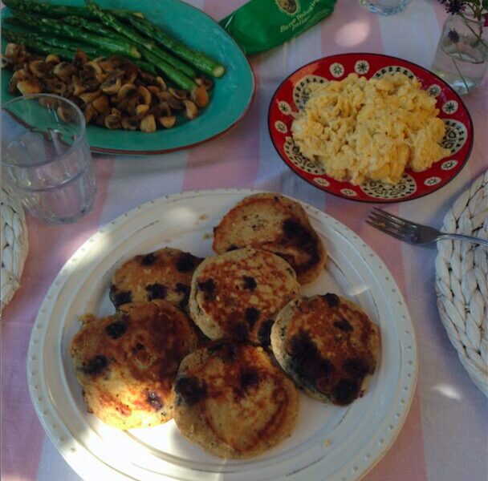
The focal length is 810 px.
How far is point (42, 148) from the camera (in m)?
0.765
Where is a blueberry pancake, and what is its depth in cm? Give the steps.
Location: (132, 362)
Opposite edges: (102, 420), (166, 301)
Size in the image = √((166 - 102)² + (420 - 301)²) = 135 px
Physical size ≈ 10.3 cm
Distance from the camera = focal length × physical size / size in the image = 810 × 10.3 / 135 = 61.8 cm
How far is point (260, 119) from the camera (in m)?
0.824
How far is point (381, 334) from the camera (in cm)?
65.4
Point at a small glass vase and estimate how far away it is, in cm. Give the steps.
Location: (462, 53)
Opposite edges: (459, 94), (465, 14)
Size in the image = √((465 - 459)² + (94 - 14)²) = 80 px
Physical size ≈ 8.2 cm
Distance from the camera = focal length × physical size / size in the image = 810 × 8.2 / 80 = 83.0 cm
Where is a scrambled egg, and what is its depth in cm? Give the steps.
Location: (370, 127)
Opposite edges: (291, 127), (444, 129)
Size in the image = √((444 - 291)² + (129 - 127)²) = 153 px
Physical size ≈ 14.4 cm
Distance from the camera = focal length × physical size / size in the image = 810 × 14.4 / 153 = 76.2 cm
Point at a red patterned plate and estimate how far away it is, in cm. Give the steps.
Location: (369, 70)
Opposite edges: (270, 105), (470, 150)
Size in the image = √((470 - 270)² + (150 - 105)²) = 205 px
Physical size ≈ 19.9 cm
Distance from the camera = focal length × physical size / size in the image = 810 × 19.9 / 205 = 78.6 cm
